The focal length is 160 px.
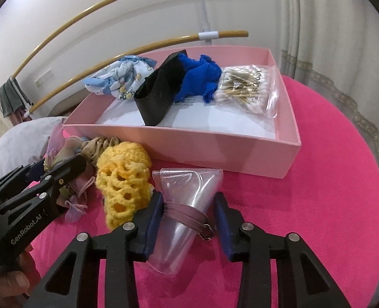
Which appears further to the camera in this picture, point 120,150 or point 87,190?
point 87,190

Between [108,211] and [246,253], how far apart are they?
8.7 cm

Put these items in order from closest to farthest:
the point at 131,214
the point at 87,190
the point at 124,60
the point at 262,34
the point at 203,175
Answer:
the point at 131,214 → the point at 203,175 → the point at 87,190 → the point at 124,60 → the point at 262,34

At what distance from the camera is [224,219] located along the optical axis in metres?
0.082

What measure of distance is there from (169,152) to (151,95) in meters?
0.068

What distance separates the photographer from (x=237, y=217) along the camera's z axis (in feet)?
0.274

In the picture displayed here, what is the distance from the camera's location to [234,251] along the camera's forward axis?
6.1 centimetres

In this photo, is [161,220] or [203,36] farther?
[203,36]

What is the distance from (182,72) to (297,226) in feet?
0.736

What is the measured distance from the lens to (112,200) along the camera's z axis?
0.092m

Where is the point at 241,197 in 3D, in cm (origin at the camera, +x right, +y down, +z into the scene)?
(4.2, 3.6, 12.2)

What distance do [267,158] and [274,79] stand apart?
124 millimetres

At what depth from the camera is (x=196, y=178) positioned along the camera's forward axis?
113 millimetres

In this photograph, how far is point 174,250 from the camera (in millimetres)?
84

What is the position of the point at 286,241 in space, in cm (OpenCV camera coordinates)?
(4.9, 4.3, 6.0)

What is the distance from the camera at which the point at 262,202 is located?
0.379ft

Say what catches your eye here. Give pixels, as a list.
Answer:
- clear pouch [186,196]

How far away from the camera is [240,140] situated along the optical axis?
104 mm
